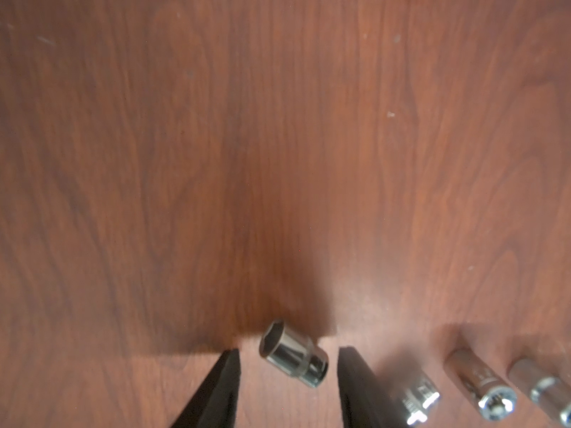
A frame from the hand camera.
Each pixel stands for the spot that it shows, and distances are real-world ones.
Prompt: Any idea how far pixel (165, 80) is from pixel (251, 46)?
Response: Measured in 3D, the distance from pixel (165, 80) to pixel (251, 46) is 3.0 centimetres.

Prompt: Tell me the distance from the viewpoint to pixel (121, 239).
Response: Measured from the camera, pixel (121, 239) is 8.9 centimetres away.

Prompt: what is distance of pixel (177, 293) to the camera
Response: Relative to the camera, pixel (177, 293) sits at a depth of 9.5 centimetres.

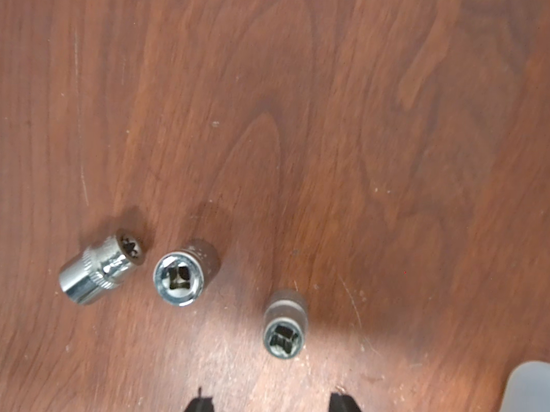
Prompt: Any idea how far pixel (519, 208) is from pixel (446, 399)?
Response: Measured in 3D, the distance from pixel (519, 208) to pixel (446, 399) is 7.0 centimetres.

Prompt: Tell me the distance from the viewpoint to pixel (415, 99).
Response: Measured from the camera, pixel (415, 99) is 11.9 centimetres away.

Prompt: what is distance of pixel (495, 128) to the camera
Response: Relative to the camera, pixel (495, 128) sits at a depth of 11.9 centimetres.

